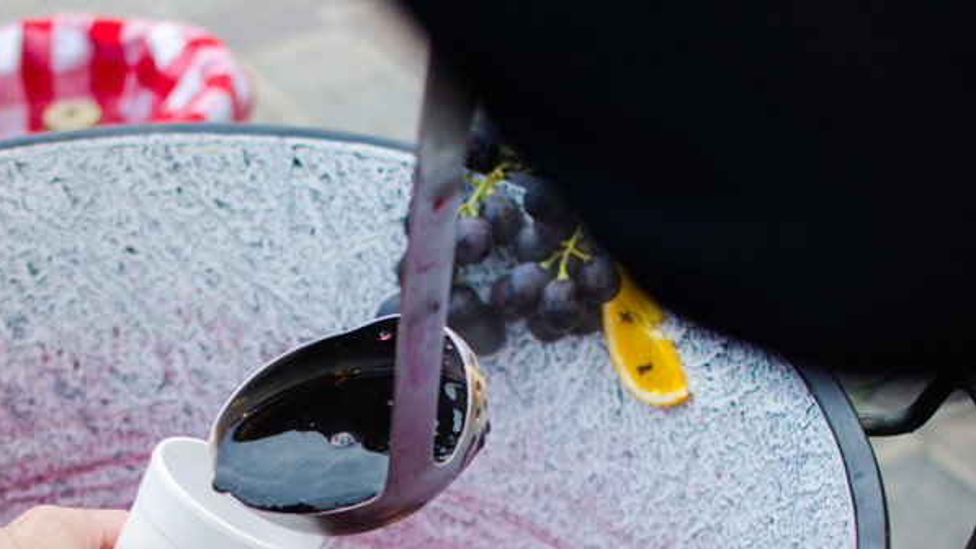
> Distance of the bunch of dark grapes from the lens (cm)?
88.0
> Distance of the red and white checkered cloth from the lens (cm)?
122.4
> Distance of the metal ladle at (406, 345) from the lens (cm)?
66.7
> Distance of the surface at (788, 432) from the lens (cm)?
79.1
> Distance of the surface at (607, 459) from the lens (cm)?
92.1
> Distance of the surface at (505, 517) from the lens (cm)?
98.7
> How far does the camera sit from the surface at (478, 512) (cm)?
99.7
